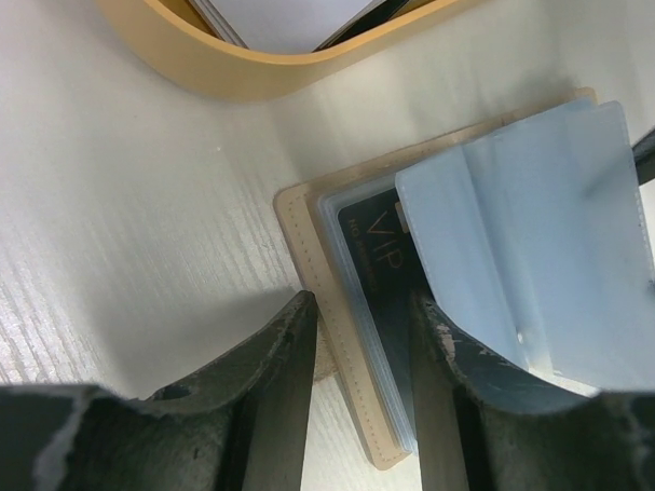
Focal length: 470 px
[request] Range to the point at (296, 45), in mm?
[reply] about 123 millimetres
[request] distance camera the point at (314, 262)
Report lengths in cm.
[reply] about 15.4 centimetres
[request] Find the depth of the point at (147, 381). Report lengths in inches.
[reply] about 5.3 inches
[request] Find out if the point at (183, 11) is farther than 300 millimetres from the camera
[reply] no
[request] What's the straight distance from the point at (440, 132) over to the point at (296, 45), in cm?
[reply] about 7.3 centimetres
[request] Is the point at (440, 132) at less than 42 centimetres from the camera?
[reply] yes
